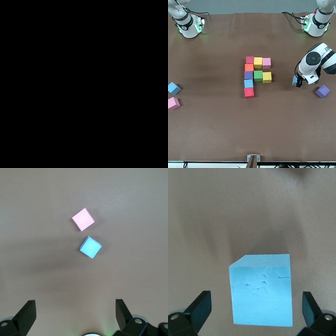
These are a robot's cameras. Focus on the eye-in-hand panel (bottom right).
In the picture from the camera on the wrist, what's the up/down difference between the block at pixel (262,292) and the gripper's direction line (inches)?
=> Up: 0.6 in
